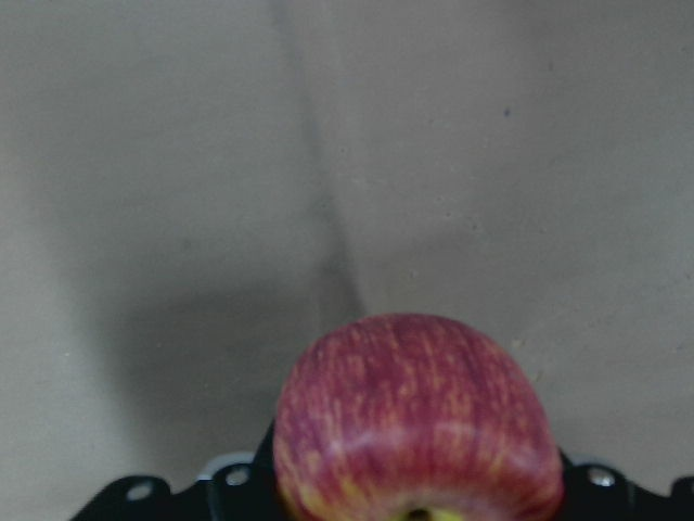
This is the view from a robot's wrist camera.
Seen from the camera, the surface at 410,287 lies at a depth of 6.7 in.
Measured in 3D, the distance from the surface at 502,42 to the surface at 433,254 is 2.7 in.
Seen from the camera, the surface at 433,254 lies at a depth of 6.6 in.
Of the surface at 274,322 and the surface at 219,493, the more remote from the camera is the surface at 274,322.
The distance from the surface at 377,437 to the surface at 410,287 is 2.9 in.
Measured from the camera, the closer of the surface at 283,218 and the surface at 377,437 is the surface at 377,437.
